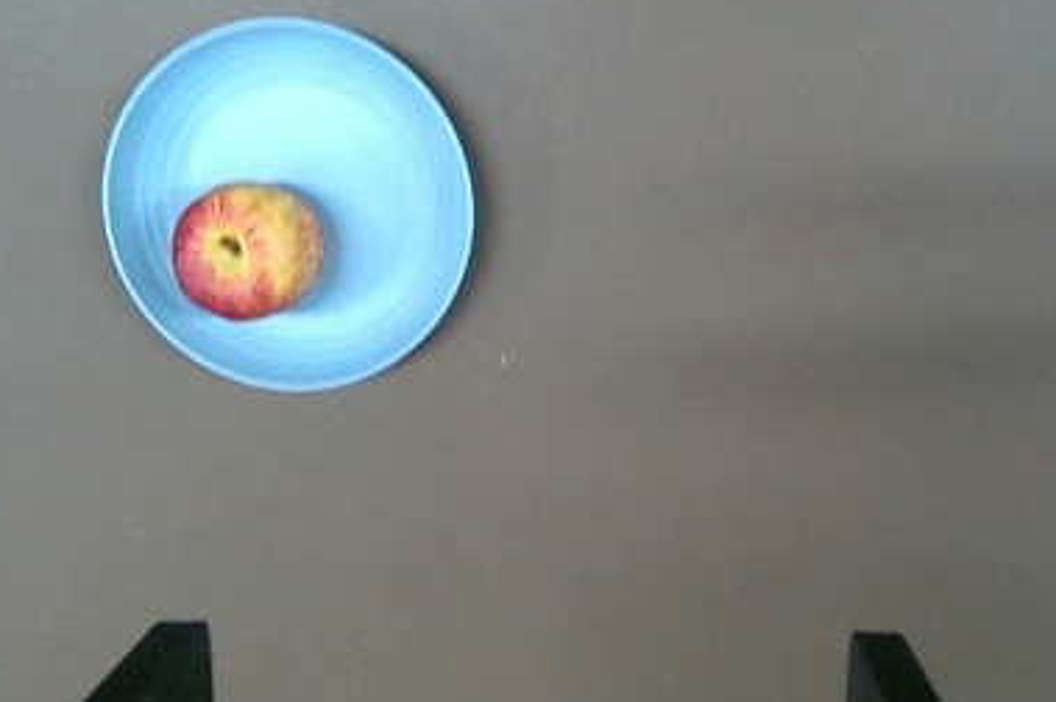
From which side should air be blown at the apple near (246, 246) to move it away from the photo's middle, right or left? right
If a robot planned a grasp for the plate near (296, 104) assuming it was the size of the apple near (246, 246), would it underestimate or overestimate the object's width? underestimate
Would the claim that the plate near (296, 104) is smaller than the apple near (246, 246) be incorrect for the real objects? yes
